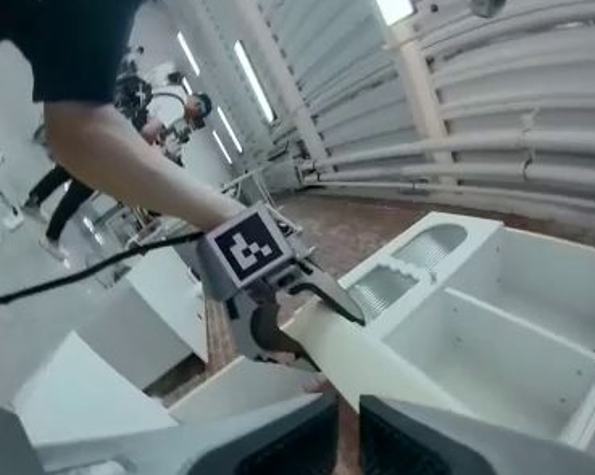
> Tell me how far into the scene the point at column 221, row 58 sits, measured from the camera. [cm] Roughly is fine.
519 centimetres
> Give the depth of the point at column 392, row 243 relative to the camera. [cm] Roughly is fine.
83 centimetres
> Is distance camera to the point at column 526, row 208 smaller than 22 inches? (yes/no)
no
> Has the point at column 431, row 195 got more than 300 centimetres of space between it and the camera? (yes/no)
no
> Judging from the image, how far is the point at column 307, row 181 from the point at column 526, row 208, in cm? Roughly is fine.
298 centimetres
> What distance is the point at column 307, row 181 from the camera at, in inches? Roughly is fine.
146 inches
